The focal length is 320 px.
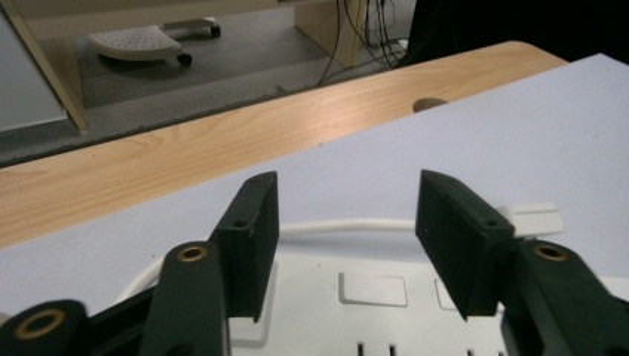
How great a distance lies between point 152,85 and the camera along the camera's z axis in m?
1.425

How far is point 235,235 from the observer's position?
7.5cm

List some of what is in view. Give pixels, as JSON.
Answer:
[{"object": "cord", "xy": [349, 224]}]

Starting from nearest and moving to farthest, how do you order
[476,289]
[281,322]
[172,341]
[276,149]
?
1. [172,341]
2. [476,289]
3. [281,322]
4. [276,149]

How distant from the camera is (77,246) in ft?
0.576

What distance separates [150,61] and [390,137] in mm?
1648

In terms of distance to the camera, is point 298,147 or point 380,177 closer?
point 380,177

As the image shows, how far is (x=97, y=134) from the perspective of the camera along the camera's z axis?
3.906 feet

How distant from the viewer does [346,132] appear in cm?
29.4

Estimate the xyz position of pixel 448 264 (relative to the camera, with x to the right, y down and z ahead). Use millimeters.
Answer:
(37, 24, 88)

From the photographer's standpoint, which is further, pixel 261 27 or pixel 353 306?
pixel 261 27

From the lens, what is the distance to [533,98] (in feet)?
1.019

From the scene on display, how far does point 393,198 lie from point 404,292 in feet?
0.267

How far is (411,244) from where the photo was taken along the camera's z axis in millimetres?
189

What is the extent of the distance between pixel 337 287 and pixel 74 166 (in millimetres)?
225

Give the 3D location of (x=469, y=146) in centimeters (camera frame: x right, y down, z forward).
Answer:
(12.4, -2.5, 25.4)

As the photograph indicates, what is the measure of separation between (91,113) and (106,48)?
0.352 metres

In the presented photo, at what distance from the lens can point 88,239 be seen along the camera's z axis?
0.179 m
